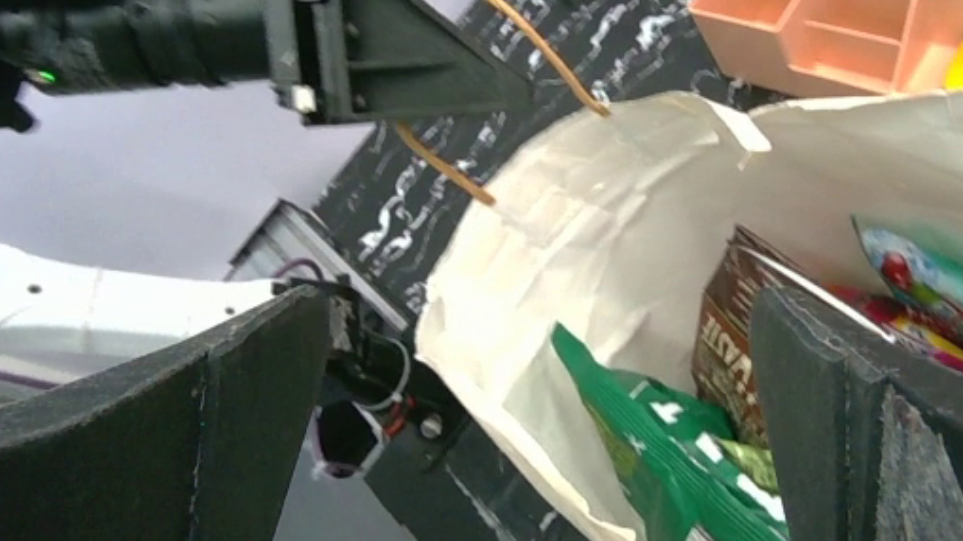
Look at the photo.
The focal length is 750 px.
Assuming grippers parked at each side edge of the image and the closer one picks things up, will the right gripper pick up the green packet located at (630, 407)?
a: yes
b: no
a: yes
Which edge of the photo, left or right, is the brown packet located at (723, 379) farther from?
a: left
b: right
a: left
